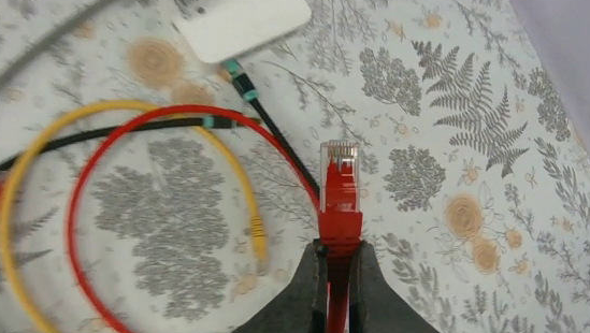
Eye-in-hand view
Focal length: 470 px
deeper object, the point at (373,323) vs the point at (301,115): The point at (301,115)
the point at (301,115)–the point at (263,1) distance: 10.3 centimetres
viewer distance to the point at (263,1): 40.4 centimetres
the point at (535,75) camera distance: 47.3 centimetres
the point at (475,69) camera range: 45.2 centimetres
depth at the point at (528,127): 45.4 centimetres
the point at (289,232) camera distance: 36.1 centimetres
